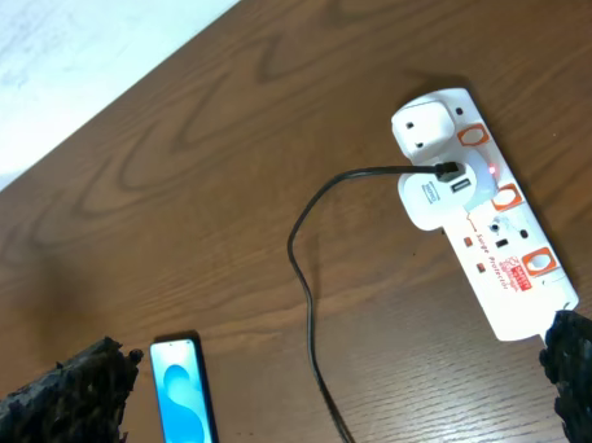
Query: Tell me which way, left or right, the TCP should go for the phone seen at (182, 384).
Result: left
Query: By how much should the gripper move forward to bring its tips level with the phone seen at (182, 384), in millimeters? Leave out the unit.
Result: 279
